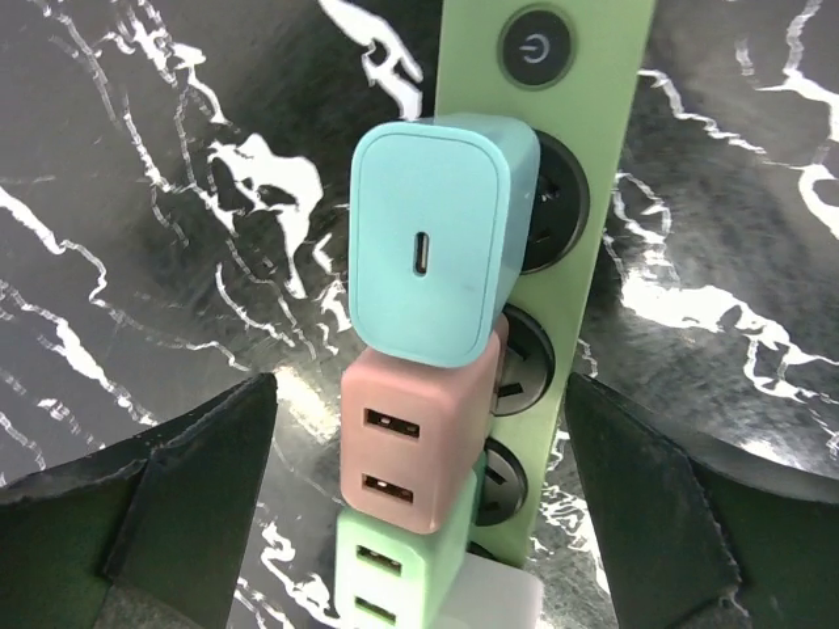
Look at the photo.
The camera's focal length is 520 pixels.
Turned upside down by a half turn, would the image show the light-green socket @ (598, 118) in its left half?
yes
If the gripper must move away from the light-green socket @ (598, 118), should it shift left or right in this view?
left
